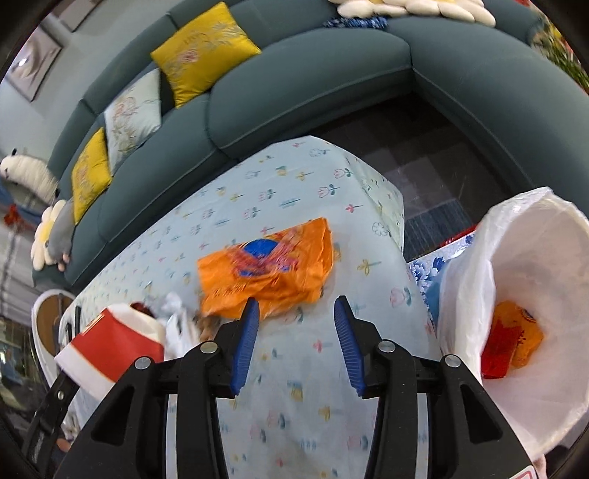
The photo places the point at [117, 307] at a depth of 13.1 cm.
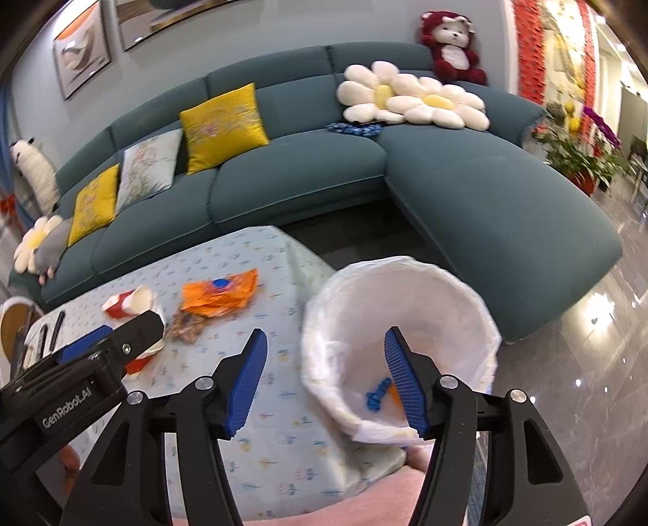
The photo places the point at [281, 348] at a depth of 33.4 cm.
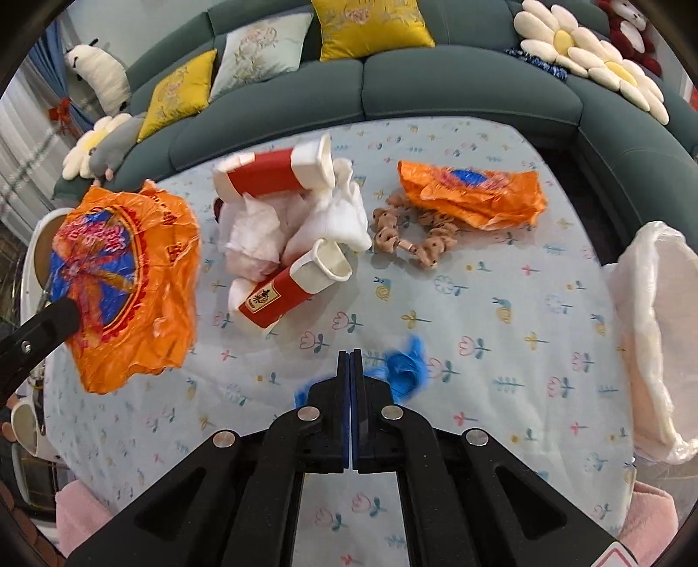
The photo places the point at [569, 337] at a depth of 16.0 cm.
